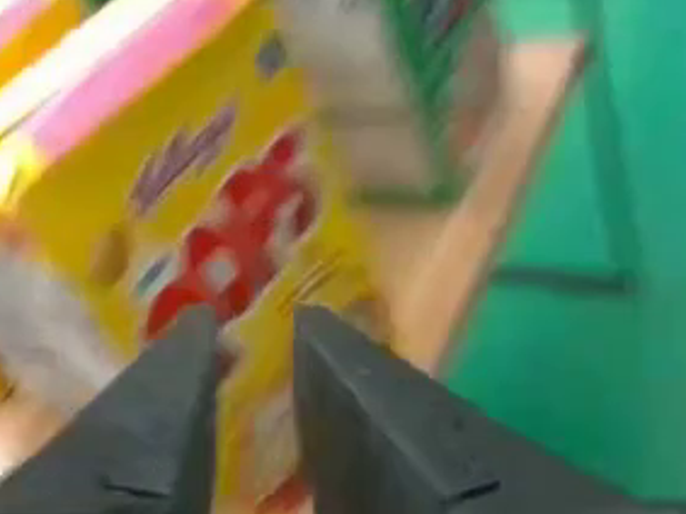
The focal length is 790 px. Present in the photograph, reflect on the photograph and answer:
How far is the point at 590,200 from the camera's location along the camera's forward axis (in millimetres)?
480

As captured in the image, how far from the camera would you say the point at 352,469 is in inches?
3.22

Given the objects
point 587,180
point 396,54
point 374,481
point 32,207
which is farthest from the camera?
point 587,180

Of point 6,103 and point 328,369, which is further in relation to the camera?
point 6,103

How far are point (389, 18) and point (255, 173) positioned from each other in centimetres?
8.1

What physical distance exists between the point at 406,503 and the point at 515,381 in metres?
0.346

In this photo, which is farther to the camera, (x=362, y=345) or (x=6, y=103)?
(x=6, y=103)

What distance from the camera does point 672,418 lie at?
371 mm

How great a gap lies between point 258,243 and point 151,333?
3.2 cm

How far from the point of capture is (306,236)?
193 mm

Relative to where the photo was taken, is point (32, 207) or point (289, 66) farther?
point (289, 66)

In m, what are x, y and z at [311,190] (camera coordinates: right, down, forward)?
(-0.008, -0.016, 0.192)

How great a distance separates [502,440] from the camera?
7.3cm

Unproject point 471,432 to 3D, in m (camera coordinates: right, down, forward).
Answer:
(0.011, 0.015, 0.074)

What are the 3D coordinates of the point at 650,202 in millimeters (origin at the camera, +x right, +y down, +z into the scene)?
(163, -31, 466)

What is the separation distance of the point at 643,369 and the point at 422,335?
18.8cm

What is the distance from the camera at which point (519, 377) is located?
0.406 m

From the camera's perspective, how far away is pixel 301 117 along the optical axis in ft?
0.603

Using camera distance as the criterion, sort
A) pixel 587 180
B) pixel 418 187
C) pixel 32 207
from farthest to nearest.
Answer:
pixel 587 180
pixel 418 187
pixel 32 207

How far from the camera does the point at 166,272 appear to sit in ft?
0.547

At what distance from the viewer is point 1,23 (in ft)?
0.639

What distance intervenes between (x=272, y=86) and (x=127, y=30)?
37 mm

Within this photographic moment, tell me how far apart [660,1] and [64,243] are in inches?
22.22
